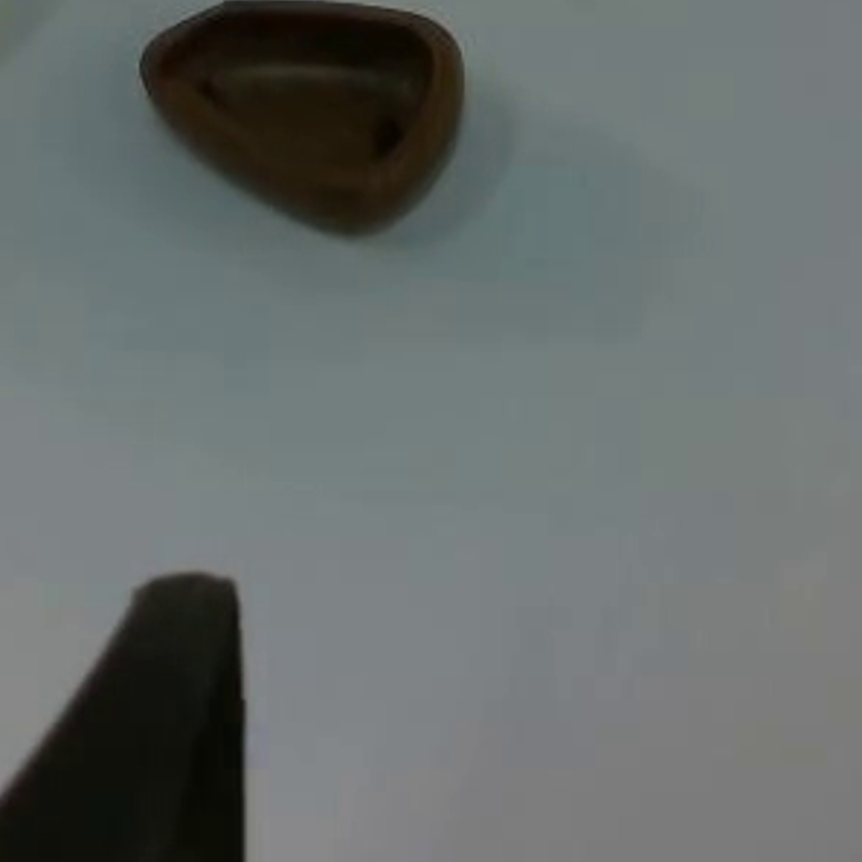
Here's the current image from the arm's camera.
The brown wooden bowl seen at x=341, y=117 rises 3 cm from the table.
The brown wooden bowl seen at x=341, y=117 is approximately 9 cm in width.
